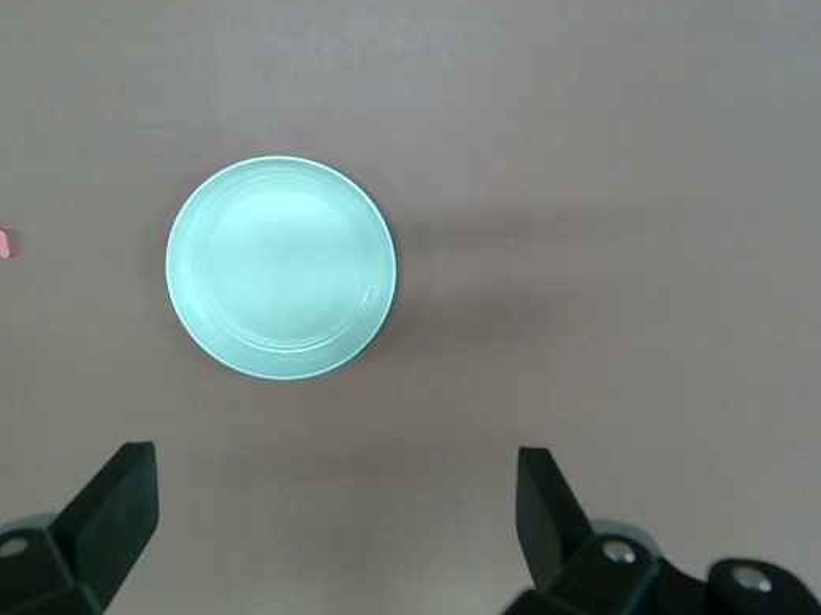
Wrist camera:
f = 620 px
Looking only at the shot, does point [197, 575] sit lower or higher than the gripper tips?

lower

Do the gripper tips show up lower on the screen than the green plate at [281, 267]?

yes

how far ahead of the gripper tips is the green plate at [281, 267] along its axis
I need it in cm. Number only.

39.0

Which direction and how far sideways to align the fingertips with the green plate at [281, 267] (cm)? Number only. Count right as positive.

-7.7

